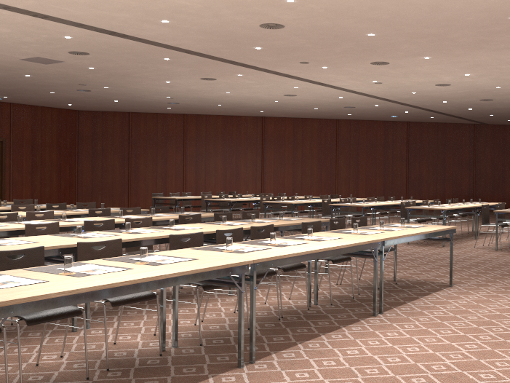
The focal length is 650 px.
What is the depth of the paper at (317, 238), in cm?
686.5
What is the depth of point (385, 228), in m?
8.223
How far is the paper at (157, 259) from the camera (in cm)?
495.9
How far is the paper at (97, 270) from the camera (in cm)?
439.6
